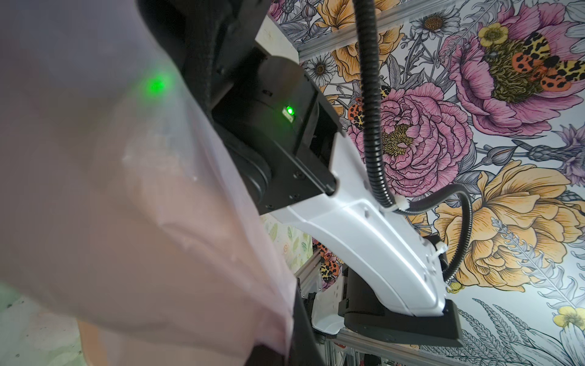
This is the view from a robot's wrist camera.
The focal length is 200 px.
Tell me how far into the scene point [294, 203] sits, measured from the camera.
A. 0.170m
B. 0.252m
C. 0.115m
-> C
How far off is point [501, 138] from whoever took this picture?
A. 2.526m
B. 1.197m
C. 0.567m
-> C
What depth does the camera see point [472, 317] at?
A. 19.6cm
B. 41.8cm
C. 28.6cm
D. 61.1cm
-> D
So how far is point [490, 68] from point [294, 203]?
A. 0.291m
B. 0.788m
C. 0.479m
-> B
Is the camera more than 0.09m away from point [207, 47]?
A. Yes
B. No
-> B
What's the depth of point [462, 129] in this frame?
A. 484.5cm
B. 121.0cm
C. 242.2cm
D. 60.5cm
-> D
